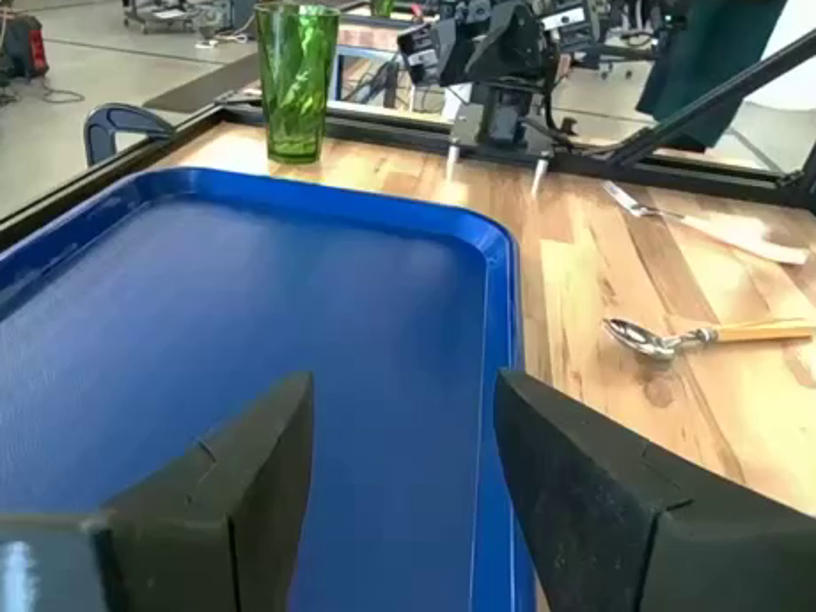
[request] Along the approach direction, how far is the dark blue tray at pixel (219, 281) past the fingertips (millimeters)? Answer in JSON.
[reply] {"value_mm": 313}
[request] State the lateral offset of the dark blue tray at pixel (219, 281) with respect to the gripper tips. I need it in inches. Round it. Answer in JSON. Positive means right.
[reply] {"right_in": -5}
